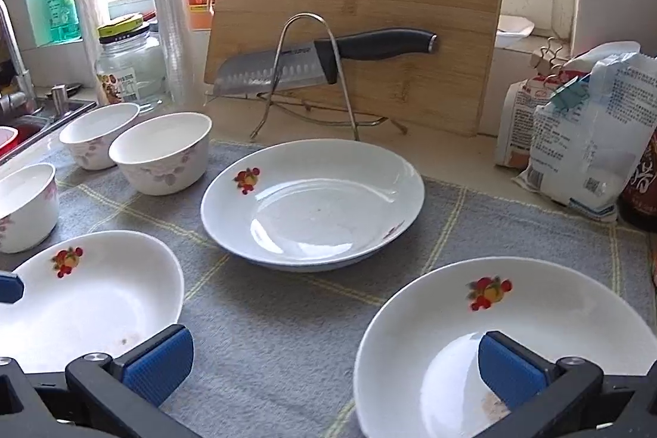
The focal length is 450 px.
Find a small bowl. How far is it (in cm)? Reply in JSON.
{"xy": [181, 152], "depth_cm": 39.0}
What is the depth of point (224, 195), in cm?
38.2
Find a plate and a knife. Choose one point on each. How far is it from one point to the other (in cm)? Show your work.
Plate: at (300, 206), depth ≈ 39.2 cm
Knife: at (307, 63), depth ≈ 44.7 cm
Gap across the image ≈ 15.5 cm
Depth gap = 44.7 − 39.2 = 5.5 cm
Straight-line distance = √(gap across the image² + depth gap²) = √(15.5² + 5.5²) = 16.4 cm
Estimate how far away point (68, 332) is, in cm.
28.4
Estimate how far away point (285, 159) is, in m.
0.425
